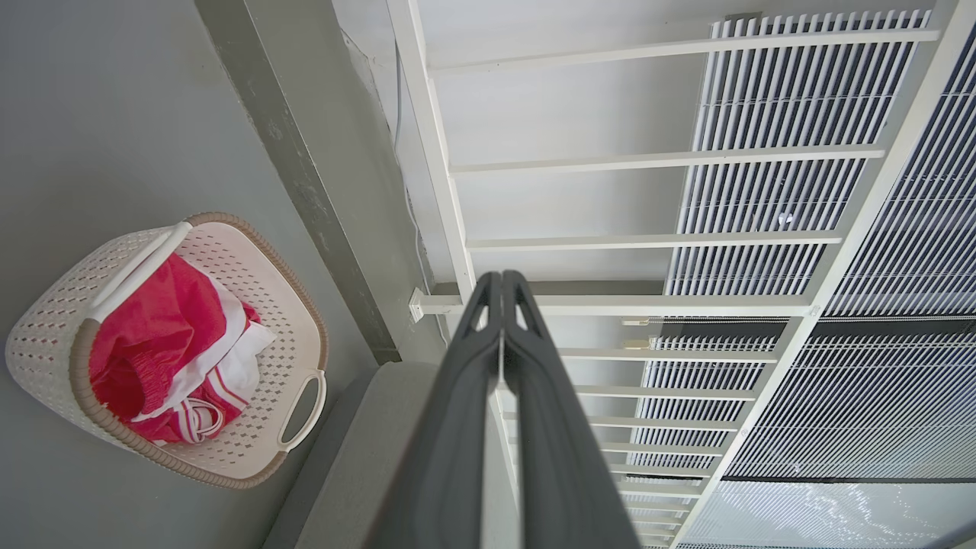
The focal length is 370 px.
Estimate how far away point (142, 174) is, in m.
0.426
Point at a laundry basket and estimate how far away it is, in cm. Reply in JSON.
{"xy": [215, 241], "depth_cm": 41.0}
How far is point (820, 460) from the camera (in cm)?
143.3
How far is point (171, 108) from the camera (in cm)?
46.1
